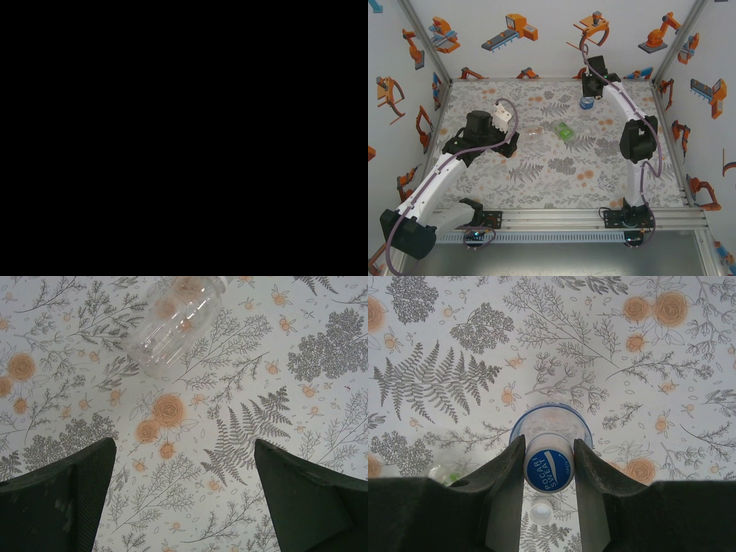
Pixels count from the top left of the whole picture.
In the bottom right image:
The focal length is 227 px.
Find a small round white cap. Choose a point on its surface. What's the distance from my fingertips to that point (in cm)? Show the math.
Where the fingertips would meet: at (550, 442), depth ~ 14.9 cm
Small round white cap: at (541, 511), depth ~ 30.1 cm
Ahead = object depth - fingertip depth = 30.1 - 14.9 = 15.2 cm
Right of the fingertips ~ -1.4 cm
Down from the fingertips ~ 11.1 cm
Total distance = sqrt(ahead**2 + right**2 + down**2) = sqrt(15.2**2 + (-1.4)**2 + 11.1**2) = 18.9 cm
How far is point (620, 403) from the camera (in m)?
0.280
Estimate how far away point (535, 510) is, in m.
0.301
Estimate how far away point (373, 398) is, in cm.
28.1
